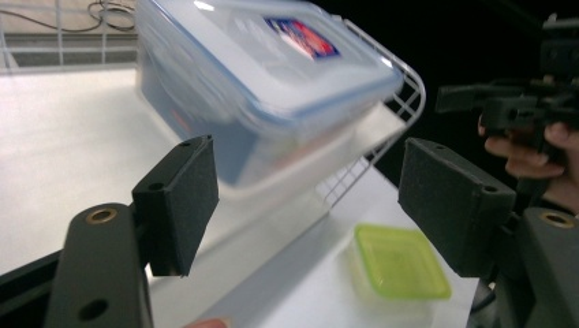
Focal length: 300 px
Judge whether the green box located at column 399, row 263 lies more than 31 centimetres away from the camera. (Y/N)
Y.
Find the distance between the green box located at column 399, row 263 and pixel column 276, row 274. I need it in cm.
17.8
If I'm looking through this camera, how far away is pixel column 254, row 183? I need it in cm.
19.8
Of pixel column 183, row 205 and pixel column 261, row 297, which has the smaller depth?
pixel column 183, row 205
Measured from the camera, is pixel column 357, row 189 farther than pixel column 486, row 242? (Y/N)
Y.
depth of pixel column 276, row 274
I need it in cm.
38.3
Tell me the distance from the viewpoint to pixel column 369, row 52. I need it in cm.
26.6
